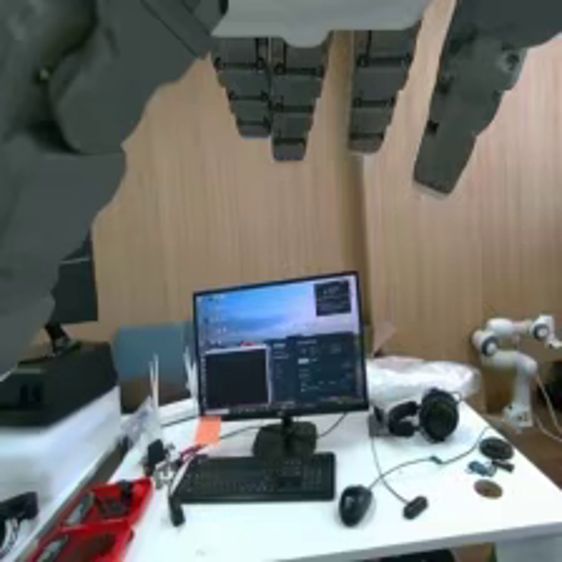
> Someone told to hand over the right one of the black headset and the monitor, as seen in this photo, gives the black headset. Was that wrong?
no
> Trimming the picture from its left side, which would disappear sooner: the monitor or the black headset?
the monitor
